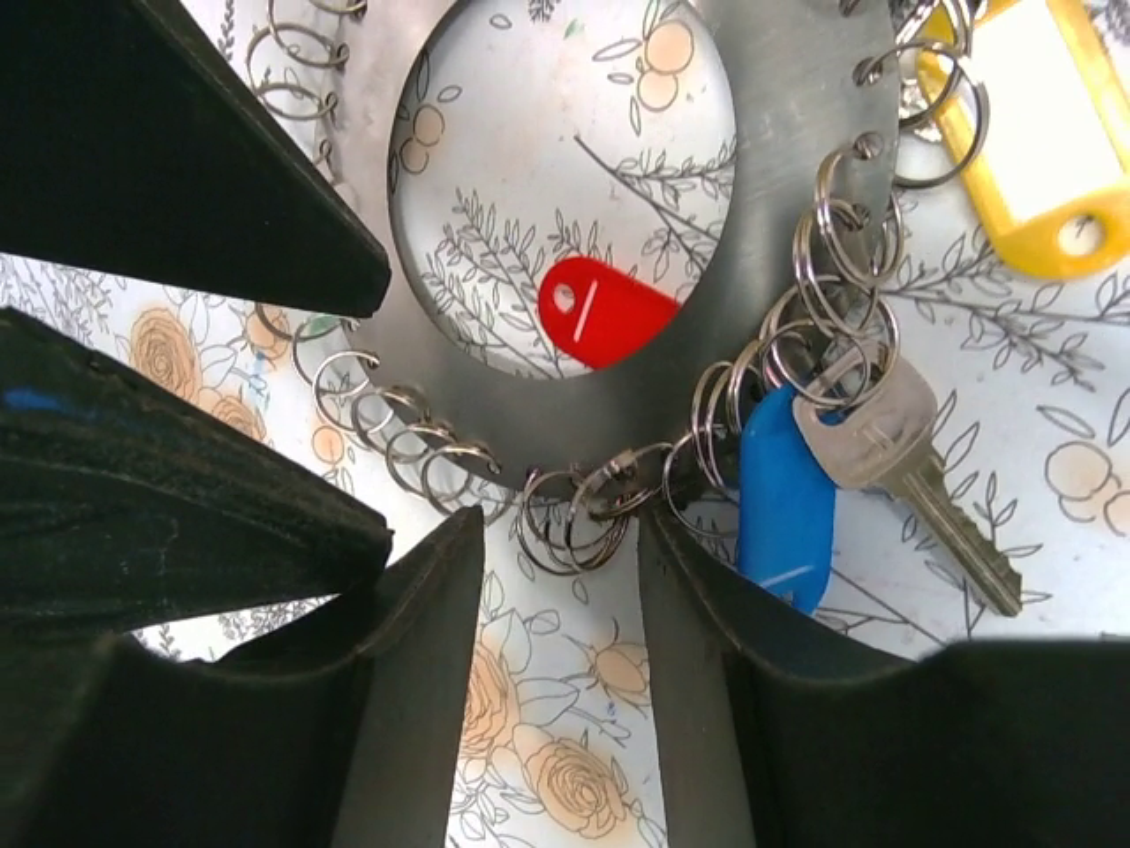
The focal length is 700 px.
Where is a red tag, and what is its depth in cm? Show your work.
Position in the image: (597, 313)
Edge pixels: (578, 359), (622, 272)
Size in pixels = sqrt((622 - 578)^2 + (359 - 272)^2) = 97 px
True size ≈ 2.1 cm
Distance from the camera = focal length * true size / size in pixels = 700 * 2.1 / 97 = 15.2 cm
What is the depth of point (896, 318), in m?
0.121
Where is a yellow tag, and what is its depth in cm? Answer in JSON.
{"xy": [1049, 177], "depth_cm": 10.8}
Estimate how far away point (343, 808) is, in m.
0.064
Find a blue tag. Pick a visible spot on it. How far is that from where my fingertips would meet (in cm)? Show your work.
Where the fingertips would meet: pixel (559, 521), depth ≈ 14.9 cm
Blue tag: pixel (786, 511), depth ≈ 12.4 cm
Forward = object depth - fingertip depth = 12.4 - 14.9 = -2.5 cm
Right of the fingertips ≈ 4.1 cm
Down from the fingertips ≈ -0.5 cm
Distance = sqrt(forward^2 + right^2 + down^2) = sqrt((-2.5)^2 + 4.1^2 + (-0.5)^2) = 4.8 cm
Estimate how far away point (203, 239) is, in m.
0.109
